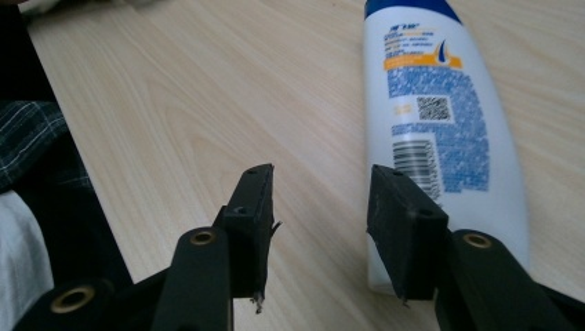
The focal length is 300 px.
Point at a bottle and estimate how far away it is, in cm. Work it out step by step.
Position in the image: (442, 117)
Opposite edges: (367, 138), (508, 131)
Size in the image = sqrt((508 - 367)^2 + (138 - 131)^2) = 141 px
True size: about 5.8 cm
Depth = focal length * true size / size in the image = 300 * 5.8 / 141 = 12.3 cm
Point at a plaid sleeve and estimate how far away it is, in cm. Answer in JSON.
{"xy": [28, 138], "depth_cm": 26.6}
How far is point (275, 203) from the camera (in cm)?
15.9
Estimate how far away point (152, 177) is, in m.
0.187
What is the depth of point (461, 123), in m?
0.121
